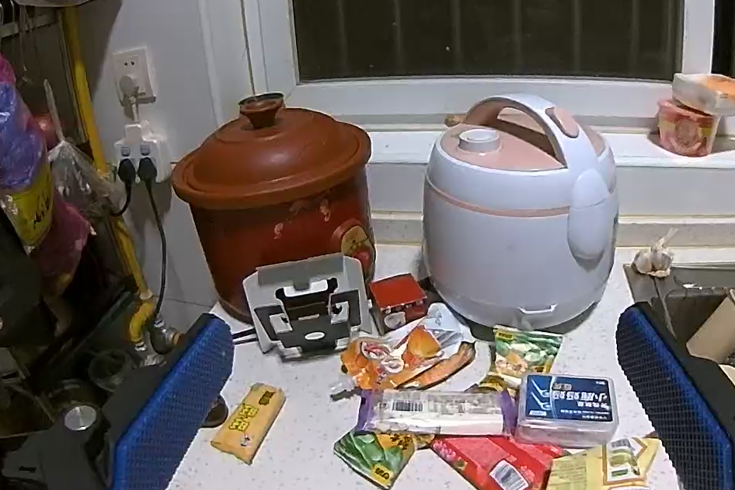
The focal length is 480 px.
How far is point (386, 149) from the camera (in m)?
0.68
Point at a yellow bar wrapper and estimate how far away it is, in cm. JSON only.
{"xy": [248, 412], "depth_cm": 38.5}
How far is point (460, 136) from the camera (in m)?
0.45
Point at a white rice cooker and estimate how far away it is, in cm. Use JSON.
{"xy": [518, 210], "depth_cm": 40.8}
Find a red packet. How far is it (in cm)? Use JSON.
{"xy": [495, 474], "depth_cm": 31.9}
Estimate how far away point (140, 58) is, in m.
0.64
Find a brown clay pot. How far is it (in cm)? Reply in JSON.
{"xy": [277, 202], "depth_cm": 43.7}
